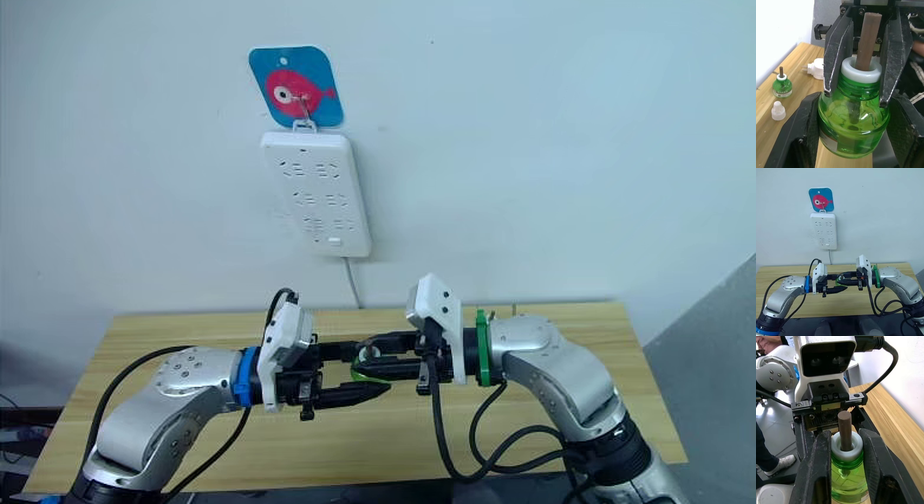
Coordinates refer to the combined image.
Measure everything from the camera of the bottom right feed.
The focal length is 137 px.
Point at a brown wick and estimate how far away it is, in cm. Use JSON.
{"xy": [845, 430], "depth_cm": 7.7}
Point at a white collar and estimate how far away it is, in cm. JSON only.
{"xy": [847, 456], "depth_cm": 8.1}
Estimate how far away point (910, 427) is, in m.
0.405
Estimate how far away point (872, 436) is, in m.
0.081
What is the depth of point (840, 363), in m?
0.118
